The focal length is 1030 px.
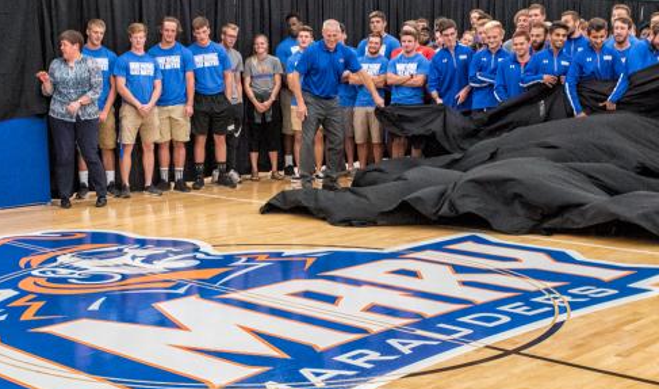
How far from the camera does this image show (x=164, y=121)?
10977 millimetres

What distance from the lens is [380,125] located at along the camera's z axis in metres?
11.7

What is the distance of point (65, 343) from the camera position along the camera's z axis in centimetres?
526

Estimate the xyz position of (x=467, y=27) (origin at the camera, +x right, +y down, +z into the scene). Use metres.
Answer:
(2.11, -2.54, 15.76)

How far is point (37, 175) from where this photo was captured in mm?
10409

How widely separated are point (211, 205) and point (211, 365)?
5.32 metres

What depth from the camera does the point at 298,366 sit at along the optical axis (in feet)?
15.7

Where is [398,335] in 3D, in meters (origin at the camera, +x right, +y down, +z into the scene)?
(0.36, 0.73, 5.31)

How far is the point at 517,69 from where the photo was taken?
10744 mm

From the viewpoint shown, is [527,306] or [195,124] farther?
[195,124]

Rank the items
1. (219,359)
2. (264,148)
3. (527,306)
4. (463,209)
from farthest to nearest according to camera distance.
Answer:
1. (264,148)
2. (463,209)
3. (527,306)
4. (219,359)

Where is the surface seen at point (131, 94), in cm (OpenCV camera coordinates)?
(-201, -102, 1064)

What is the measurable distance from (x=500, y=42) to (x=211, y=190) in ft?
11.4

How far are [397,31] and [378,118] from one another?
3791mm

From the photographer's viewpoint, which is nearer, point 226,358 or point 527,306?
point 226,358

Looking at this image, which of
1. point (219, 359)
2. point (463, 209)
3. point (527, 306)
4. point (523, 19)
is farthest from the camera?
point (523, 19)

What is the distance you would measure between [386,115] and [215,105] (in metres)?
1.87

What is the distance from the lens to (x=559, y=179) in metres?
8.42

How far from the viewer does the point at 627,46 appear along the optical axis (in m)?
10.3

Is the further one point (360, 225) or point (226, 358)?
point (360, 225)

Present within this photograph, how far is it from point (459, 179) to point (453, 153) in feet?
6.63

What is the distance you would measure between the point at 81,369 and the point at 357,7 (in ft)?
32.4

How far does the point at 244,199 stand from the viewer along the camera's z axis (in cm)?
1049
